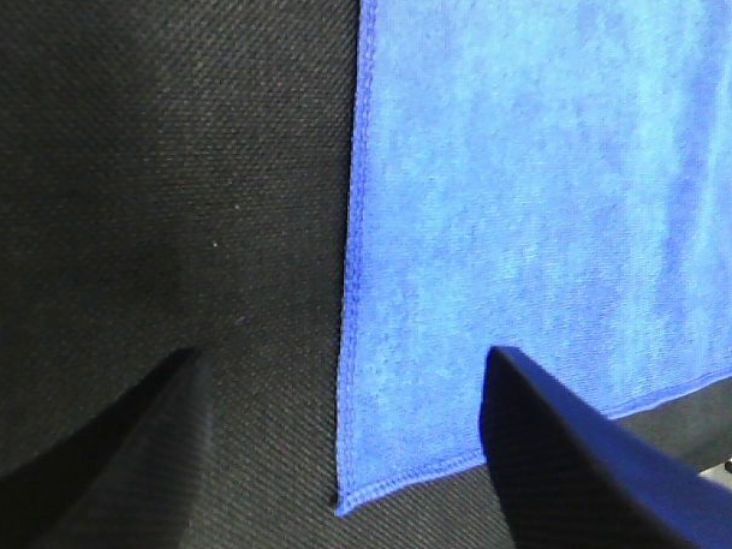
How far must the arm move sideways so the gripper is aligned with the towel seen at (541, 177)? Answer in a sentence.

The sideways correction needed to align the end effector with the towel seen at (541, 177) is 7.3 centimetres right.

in the cam frame, jaws up or down toward the towel seen at (541, 177)
Answer in a sentence.

Judging by the wrist camera, the tool tip reaches alignment with the towel seen at (541, 177) by moving up.

